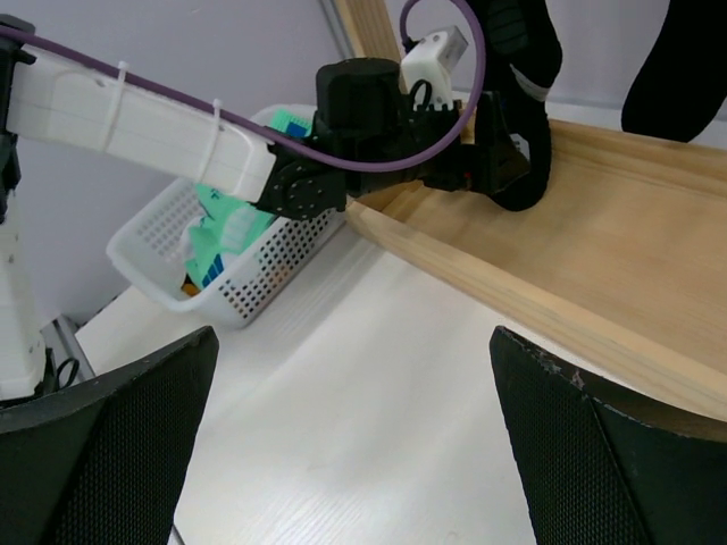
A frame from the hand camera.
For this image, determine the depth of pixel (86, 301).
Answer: Maybe 75.5 centimetres.
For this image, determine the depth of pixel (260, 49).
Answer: Maybe 79.4 centimetres.
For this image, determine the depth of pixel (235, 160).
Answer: Maybe 34.5 centimetres.
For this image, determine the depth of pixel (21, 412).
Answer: Maybe 7.8 centimetres.
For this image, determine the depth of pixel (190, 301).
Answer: Maybe 46.6 centimetres.
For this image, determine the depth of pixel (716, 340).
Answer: Maybe 35.2 centimetres.
